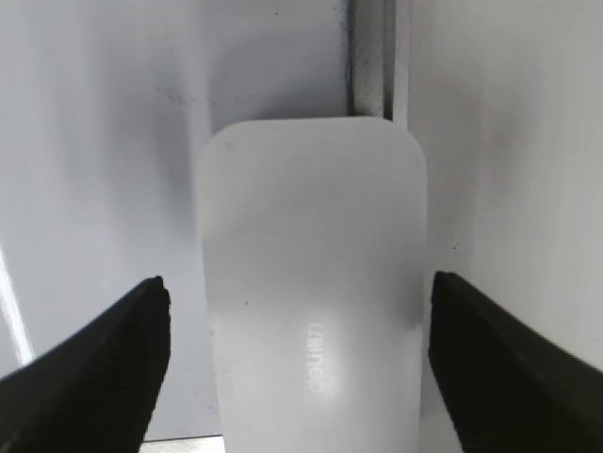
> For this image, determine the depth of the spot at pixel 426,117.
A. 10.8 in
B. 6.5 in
B
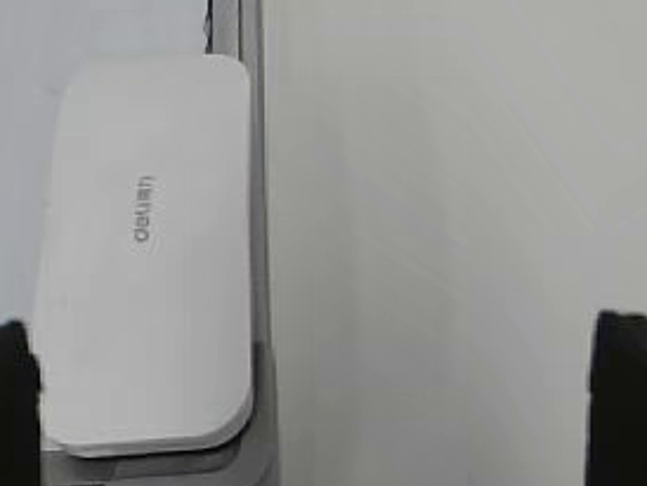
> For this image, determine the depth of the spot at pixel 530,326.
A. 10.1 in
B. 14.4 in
B
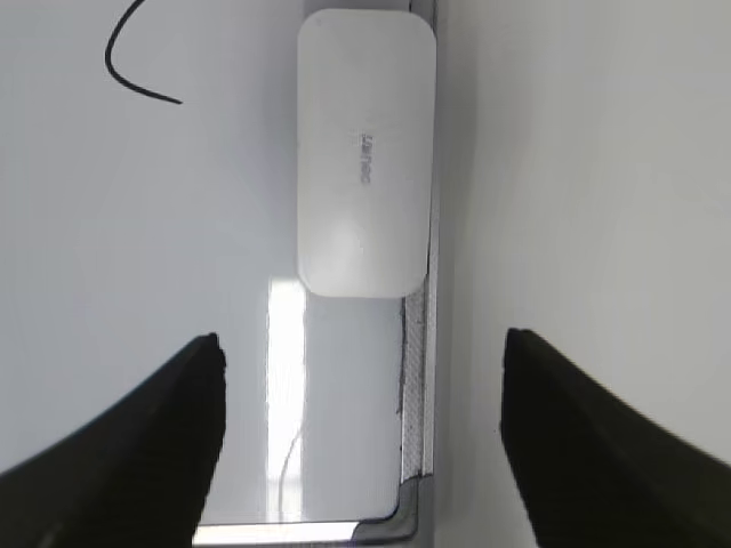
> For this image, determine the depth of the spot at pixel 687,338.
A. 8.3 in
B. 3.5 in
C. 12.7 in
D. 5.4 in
C
